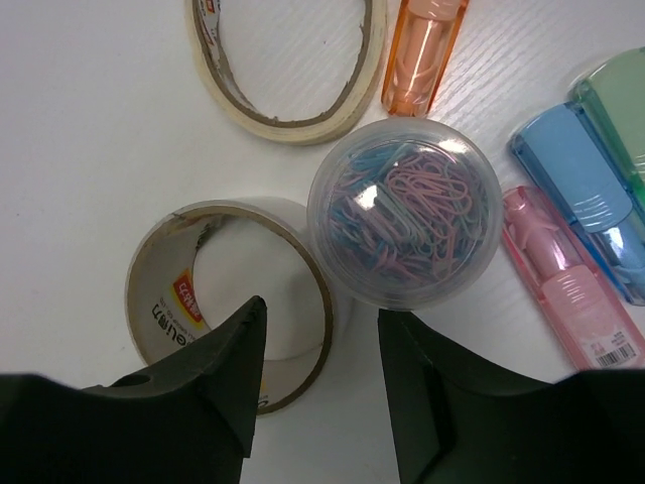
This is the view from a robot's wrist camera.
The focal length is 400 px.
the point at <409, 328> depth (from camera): 10.5 centimetres
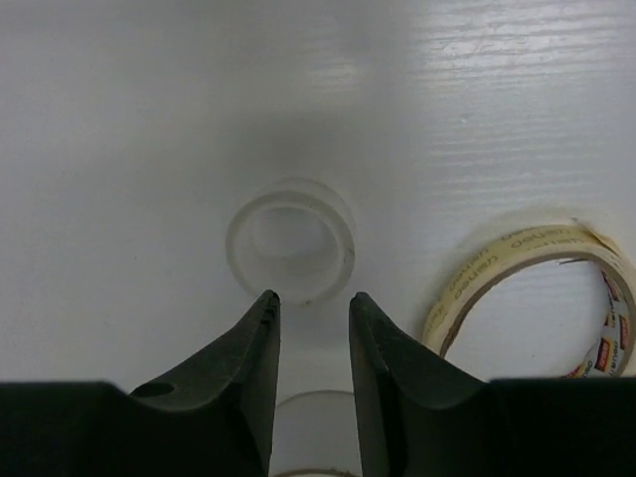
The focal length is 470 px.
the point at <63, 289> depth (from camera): 21.5 centimetres
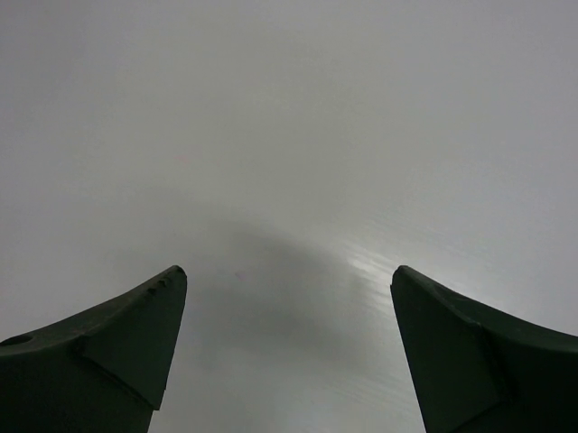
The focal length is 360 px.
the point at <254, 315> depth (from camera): 26.6 centimetres
